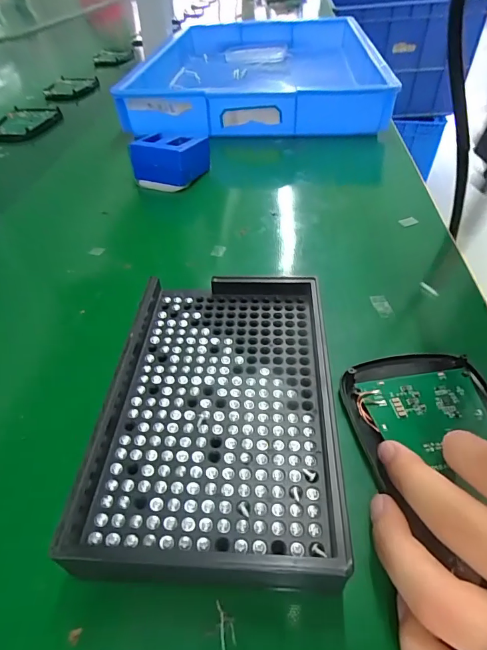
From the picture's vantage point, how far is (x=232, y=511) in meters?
0.13

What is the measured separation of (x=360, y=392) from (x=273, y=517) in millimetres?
71

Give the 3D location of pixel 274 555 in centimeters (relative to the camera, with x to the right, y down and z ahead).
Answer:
(1.0, 7.2, 12.3)

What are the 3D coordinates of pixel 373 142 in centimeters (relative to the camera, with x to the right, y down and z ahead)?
(13.6, -19.1, 41.3)

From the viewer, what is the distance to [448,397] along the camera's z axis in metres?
0.17

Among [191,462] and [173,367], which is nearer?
[191,462]

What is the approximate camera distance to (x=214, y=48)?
667 millimetres

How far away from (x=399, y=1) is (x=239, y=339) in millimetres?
1660

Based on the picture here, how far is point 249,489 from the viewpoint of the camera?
13.9 cm

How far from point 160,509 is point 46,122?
503 millimetres

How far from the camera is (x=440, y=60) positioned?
142.5 centimetres

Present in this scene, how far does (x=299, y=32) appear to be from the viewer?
66.6cm

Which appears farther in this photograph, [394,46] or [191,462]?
[394,46]

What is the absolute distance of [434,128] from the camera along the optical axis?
1.55 metres

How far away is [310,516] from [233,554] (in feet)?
0.09

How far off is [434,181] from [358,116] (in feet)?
4.84

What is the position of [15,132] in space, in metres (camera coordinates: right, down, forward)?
(-0.258, -0.218, 0.447)

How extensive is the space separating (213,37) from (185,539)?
778mm

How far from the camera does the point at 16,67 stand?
81.3 centimetres

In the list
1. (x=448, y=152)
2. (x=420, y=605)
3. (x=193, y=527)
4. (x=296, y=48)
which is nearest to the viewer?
(x=420, y=605)

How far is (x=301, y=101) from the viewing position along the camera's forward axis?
38.0 centimetres

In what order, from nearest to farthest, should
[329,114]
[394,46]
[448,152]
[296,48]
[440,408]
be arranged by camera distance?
[440,408] < [329,114] < [296,48] < [394,46] < [448,152]

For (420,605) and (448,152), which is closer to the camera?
(420,605)
